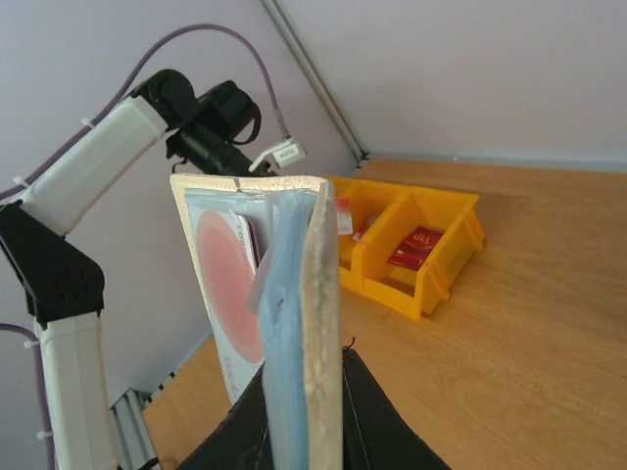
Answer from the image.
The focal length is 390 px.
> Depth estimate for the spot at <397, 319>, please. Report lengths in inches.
about 21.1 inches
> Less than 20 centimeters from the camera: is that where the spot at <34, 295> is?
nope
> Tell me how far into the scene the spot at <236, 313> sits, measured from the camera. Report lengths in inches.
about 5.6 inches
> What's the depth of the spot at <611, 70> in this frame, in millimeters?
about 447 millimeters
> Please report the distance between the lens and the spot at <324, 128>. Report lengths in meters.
about 0.886 meters
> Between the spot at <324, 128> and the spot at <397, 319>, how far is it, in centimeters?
about 50.9 centimeters
